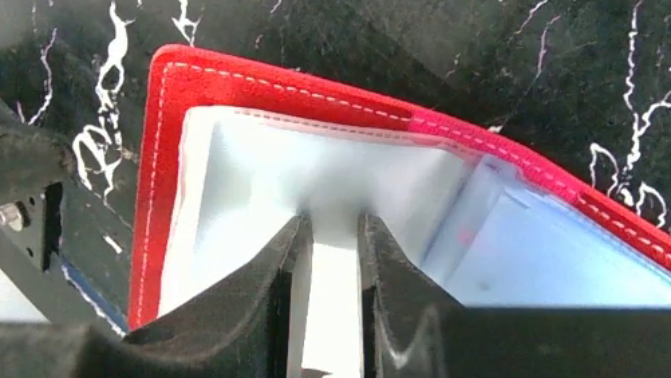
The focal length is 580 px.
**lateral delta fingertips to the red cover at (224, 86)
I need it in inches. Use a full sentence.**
The left/right gap between the gripper fingers and the red cover at (224, 86) measures 0.9 inches left.

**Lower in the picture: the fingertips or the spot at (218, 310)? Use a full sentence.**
In the picture, the spot at (218, 310) appears lower than the fingertips.

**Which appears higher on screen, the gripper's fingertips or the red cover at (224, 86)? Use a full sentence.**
The red cover at (224, 86) is higher in the photo.

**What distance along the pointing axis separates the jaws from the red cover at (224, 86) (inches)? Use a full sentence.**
Only counting the approach direction, the red cover at (224, 86) is forward of the fingertip plane by 0.6 inches.

